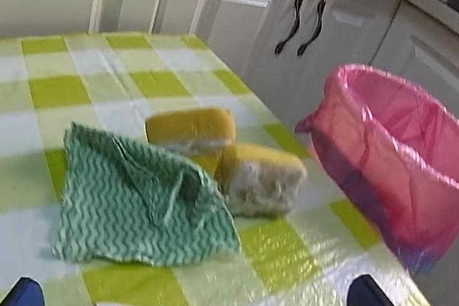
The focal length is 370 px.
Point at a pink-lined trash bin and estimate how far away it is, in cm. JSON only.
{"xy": [392, 147], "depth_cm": 29.5}
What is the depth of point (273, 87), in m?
0.744
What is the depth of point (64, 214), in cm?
23.5
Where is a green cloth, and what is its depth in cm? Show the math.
Position in the image: (136, 201)
Edges: (63, 191), (227, 209)
Size in the image = √((227 - 63)² + (209 - 191)²) = 165 px
Physical size ≈ 11.4 cm
Depth = focal length × physical size / size in the image = 370 × 11.4 / 165 = 25.6 cm
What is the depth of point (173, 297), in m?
0.221
